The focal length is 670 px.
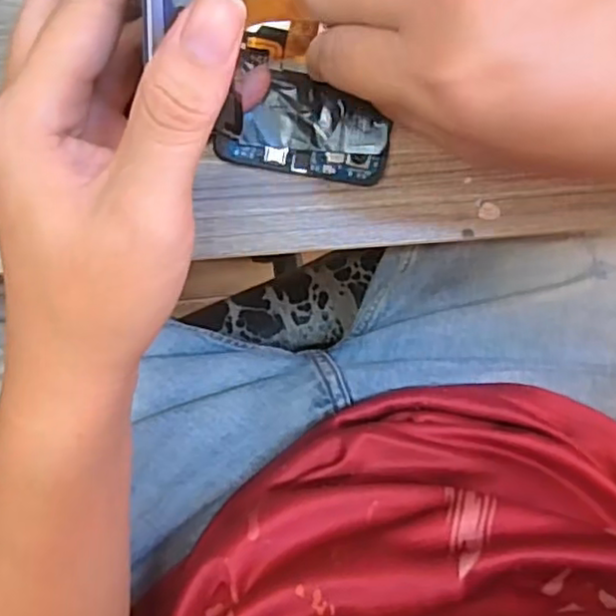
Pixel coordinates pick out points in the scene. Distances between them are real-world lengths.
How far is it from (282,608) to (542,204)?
225 millimetres

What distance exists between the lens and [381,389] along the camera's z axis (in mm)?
460

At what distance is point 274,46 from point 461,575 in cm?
24.5

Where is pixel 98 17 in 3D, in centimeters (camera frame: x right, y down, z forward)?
(-6.6, -9.1, 19.5)

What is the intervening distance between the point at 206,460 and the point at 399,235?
8.64 inches

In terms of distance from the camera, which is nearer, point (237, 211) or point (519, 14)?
point (519, 14)

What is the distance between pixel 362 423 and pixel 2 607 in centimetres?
21.8

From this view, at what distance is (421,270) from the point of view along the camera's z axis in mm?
497

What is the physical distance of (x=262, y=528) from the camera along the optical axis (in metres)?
0.370

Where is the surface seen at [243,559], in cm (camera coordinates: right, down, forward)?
(-3.5, 12.9, 36.9)

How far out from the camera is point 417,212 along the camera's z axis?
29.7 cm

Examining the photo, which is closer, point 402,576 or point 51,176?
point 51,176

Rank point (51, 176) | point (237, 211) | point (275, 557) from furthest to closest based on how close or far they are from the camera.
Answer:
point (275, 557), point (237, 211), point (51, 176)

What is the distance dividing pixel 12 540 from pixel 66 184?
0.141m

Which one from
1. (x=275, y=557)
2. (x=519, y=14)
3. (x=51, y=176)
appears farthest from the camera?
(x=275, y=557)

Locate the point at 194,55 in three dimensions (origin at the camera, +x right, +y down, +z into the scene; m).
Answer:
(-0.031, -0.070, 0.175)

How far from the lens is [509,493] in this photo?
371 mm

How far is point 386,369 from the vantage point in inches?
18.20

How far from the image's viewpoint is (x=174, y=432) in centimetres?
44.0

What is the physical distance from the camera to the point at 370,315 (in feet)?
1.677

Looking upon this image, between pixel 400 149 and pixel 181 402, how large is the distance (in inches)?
9.67

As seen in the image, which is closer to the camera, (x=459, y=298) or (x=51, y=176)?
(x=51, y=176)

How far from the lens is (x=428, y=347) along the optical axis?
18.77 inches
